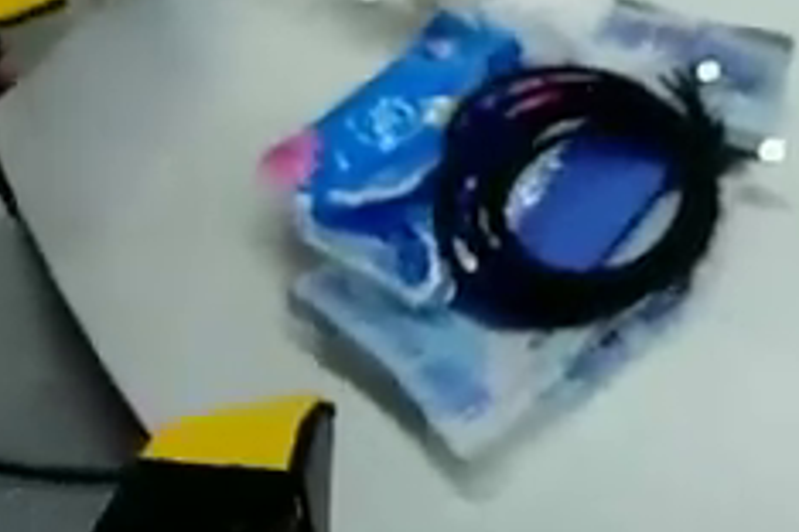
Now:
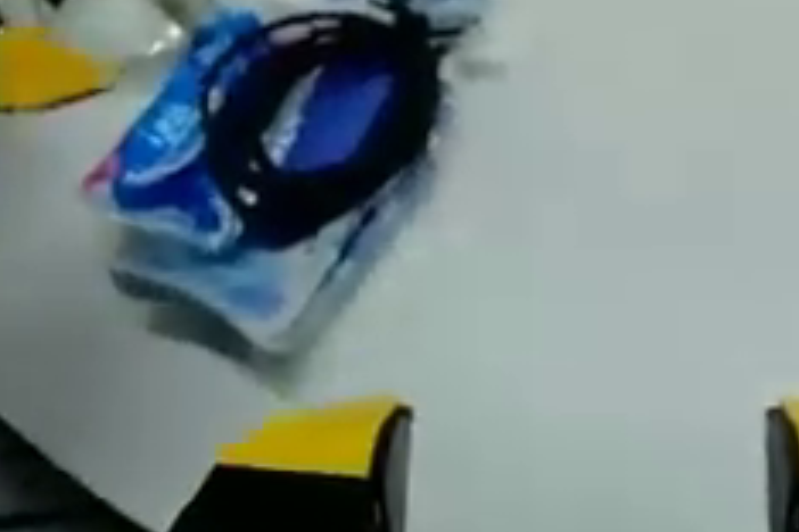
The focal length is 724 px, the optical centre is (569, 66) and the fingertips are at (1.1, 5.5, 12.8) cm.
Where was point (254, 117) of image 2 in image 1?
[495, 163]
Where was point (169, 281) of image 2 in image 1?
[347, 318]
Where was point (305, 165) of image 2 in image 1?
[549, 250]
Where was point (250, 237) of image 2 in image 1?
[460, 303]
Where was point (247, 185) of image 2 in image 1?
[469, 244]
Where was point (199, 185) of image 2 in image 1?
[409, 218]
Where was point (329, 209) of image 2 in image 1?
[566, 313]
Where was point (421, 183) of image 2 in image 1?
[674, 313]
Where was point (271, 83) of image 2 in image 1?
[523, 129]
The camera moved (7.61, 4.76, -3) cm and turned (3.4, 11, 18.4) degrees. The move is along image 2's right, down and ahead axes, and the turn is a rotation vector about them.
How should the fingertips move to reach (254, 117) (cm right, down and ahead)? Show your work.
In image 1: (495, 163)
Lens distortion: too large to triangulate
Depth ≈ 30.4 cm
Right of the camera ≈ -14.2 cm
Down from the camera ≈ 2.3 cm
From the fingertips = (right, down, depth) - fingertips = (-14.2, 2.3, 30.4) - (1.1, 5.5, 12.8) = (-15.3, -3.2, 17.6) cm
Is that point where the fingertips would close? no
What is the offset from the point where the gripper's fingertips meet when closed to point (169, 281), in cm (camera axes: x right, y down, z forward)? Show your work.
In image 1: (347, 318)
Lens distortion: noticeable, but triangulation still works here
With the camera's turn undone = (347, 318) rotated by (-3.4, -11, -18.4) degrees = (289, 474)
Shift in y = 474 - 281 = 193 px
Pixels from centre = 474 - 66 = 408 px
Depth = (focal length × move down - pixels from centre × move ahead) / shift = (724 × 4.76 - 408 × (-3)) / 193 = (3446.24 - (-1224)) / 193 = 4670.24 / 193 = 24.2 cm
Right of the camera ≈ -15.6 cm
Down from the camera ≈ 8.4 cm
From the fingertips = (right, down, depth) - fingertips = (-15.6, 8.4, 24.2) - (1.1, 5.5, 12.8) = (-16.7, 2.9, 11.4) cm
Is that point where the fingertips would close? no
